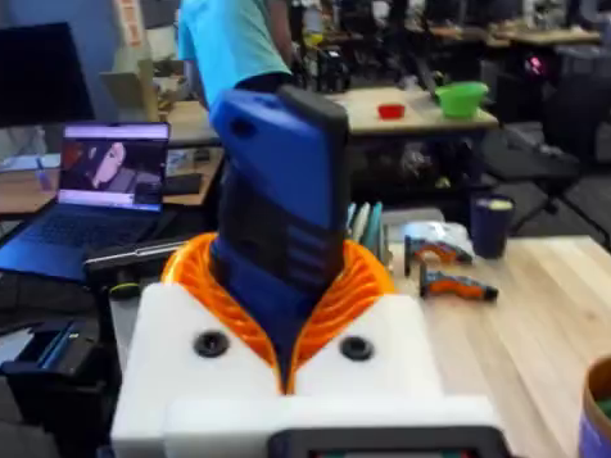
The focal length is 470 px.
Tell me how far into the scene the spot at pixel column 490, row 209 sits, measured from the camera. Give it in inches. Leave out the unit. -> 33.1
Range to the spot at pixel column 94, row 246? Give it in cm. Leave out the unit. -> 94.8
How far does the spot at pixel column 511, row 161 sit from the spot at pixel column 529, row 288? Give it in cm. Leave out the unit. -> 260.3
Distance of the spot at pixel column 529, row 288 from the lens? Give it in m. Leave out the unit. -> 0.790
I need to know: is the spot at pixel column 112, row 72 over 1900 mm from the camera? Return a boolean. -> true
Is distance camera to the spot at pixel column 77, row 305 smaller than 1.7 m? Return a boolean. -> false
